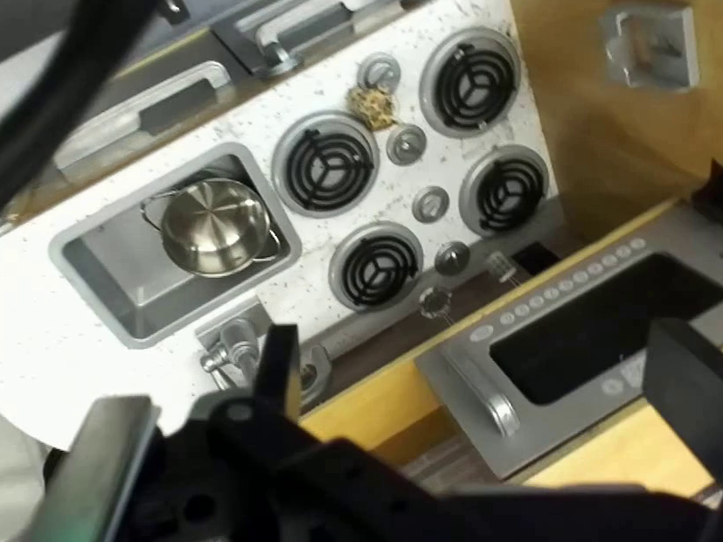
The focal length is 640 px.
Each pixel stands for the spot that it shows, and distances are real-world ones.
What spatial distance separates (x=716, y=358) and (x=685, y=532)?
0.059 metres

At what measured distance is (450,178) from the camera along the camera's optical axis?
32.54 inches

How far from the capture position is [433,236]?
0.854 m

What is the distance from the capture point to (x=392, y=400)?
0.626 metres

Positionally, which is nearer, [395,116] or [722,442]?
[722,442]

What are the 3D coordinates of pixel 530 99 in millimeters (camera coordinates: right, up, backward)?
(211, 215, -800)

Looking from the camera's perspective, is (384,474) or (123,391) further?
(123,391)

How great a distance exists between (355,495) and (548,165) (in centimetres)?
81.2

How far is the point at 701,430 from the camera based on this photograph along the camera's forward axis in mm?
135

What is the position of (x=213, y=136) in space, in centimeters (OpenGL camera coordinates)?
(-16.4, 14.9, -71.4)

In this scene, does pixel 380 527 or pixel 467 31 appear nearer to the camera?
pixel 380 527

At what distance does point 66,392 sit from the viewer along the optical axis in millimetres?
812

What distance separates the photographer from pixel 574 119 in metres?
0.730

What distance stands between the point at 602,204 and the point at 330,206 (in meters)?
0.326

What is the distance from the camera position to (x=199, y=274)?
2.655 feet

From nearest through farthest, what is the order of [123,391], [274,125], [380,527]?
[380,527]
[274,125]
[123,391]

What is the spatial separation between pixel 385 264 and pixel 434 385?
11.78 inches

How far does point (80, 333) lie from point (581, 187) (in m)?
0.640

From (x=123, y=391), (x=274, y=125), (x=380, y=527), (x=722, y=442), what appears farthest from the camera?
(x=123, y=391)

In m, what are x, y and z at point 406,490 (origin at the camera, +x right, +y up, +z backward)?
(0.006, -0.030, -0.089)

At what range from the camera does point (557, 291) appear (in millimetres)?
584

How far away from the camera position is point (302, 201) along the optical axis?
2.518 feet

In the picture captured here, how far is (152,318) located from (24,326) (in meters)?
0.143
